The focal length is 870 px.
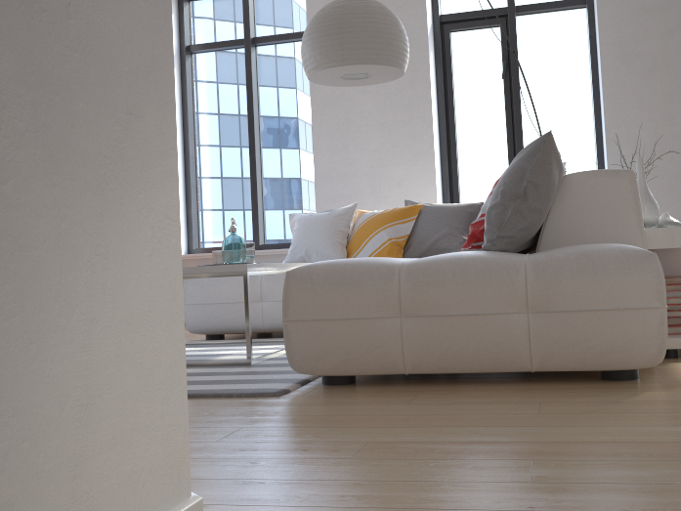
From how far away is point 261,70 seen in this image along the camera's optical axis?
771 cm

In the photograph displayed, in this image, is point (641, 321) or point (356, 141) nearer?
point (641, 321)

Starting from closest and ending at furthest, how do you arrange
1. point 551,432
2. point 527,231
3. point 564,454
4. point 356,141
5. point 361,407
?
point 564,454 → point 551,432 → point 361,407 → point 527,231 → point 356,141

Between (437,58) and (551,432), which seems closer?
(551,432)

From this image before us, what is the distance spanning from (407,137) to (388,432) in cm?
501

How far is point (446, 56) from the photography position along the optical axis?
23.8 feet

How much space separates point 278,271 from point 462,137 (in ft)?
11.6

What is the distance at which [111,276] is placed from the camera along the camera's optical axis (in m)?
1.01

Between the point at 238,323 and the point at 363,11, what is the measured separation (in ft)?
6.61

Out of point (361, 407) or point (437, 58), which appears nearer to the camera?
point (361, 407)

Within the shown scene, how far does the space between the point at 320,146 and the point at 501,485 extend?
18.7ft

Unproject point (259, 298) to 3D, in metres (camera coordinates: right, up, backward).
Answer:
(-0.49, -0.26, -5.27)

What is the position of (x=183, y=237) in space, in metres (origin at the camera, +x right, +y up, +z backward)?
(-1.39, 0.16, -7.65)

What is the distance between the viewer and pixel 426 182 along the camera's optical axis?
6872 mm

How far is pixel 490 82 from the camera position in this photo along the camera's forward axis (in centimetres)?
721

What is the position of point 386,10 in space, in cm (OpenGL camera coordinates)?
(25, 131, -459)

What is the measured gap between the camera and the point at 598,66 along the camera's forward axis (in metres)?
6.84

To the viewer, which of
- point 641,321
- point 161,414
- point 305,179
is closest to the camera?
point 161,414

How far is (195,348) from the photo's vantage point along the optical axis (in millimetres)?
4741

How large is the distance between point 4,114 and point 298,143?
6845mm

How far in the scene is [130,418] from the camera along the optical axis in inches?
41.0

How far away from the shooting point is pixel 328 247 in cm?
578

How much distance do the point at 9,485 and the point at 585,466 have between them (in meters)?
1.17
